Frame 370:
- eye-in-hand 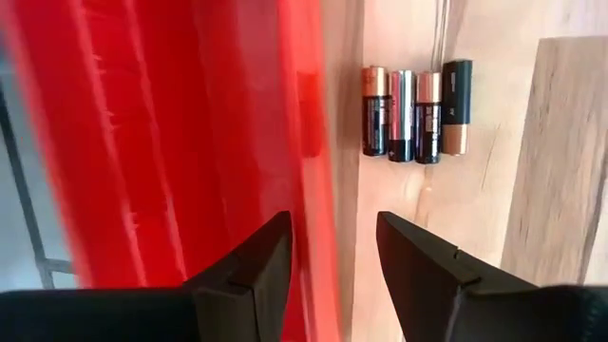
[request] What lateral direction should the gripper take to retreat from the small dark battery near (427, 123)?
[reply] Left.
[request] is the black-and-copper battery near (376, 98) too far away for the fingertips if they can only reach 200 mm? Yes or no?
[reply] No.
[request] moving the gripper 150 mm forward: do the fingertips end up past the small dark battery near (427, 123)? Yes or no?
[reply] Yes.
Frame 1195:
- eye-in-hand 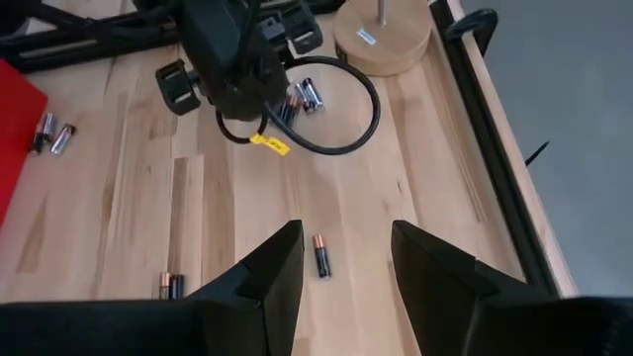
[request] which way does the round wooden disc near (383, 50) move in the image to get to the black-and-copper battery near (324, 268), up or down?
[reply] Down.
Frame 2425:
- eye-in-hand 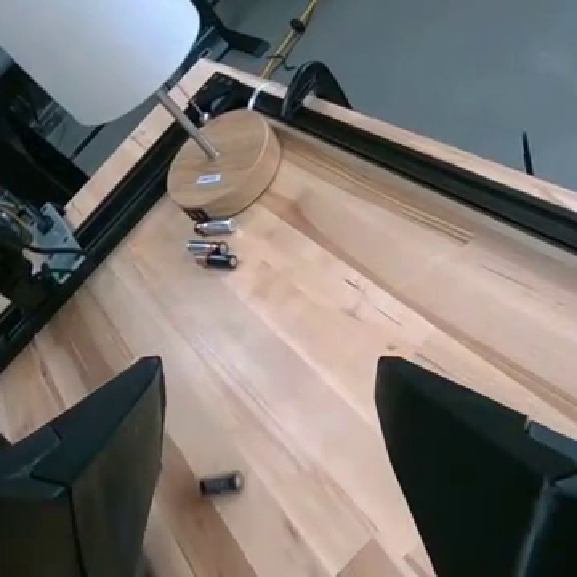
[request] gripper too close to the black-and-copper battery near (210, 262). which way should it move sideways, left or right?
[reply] Right.
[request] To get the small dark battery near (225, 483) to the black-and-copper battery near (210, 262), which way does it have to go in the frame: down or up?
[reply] Up.
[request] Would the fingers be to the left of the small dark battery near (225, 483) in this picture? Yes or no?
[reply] No.
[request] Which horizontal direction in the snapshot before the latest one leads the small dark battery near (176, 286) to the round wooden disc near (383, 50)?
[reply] Right.
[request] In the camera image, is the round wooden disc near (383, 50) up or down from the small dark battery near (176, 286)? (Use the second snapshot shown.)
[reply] Up.
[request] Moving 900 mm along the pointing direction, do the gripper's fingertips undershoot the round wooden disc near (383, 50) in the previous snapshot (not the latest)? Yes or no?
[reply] No.
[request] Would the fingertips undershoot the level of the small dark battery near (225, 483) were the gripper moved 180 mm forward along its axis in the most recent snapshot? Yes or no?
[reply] Yes.
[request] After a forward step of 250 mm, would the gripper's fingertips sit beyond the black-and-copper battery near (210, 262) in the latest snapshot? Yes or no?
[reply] No.
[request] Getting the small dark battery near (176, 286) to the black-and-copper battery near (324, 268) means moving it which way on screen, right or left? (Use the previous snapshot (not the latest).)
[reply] Right.
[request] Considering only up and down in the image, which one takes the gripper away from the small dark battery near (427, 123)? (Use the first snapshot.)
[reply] Down.
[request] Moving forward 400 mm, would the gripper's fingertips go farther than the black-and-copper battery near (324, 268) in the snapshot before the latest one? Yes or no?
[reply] Yes.
